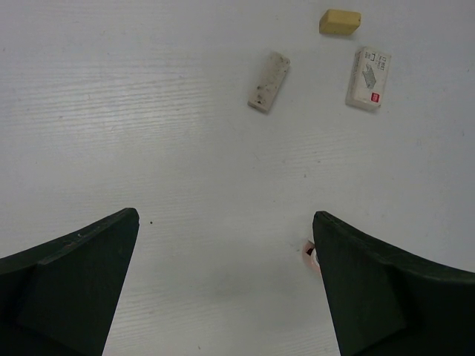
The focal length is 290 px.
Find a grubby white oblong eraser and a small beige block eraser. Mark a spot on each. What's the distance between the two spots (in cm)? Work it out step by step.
Grubby white oblong eraser: pixel (268, 81), depth ≈ 26.7 cm
Small beige block eraser: pixel (340, 21), depth ≈ 26.5 cm
Offset in the image plane ≈ 8.7 cm
Depth offset = 26.7 - 26.5 = 0.2 cm
Straight-line distance = sqrt(offset in the image plane^2 + depth offset^2) = sqrt(8.7^2 + 0.2^2) = 8.7 cm
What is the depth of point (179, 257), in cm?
26.8
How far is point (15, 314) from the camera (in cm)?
6.9
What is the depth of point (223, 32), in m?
0.27
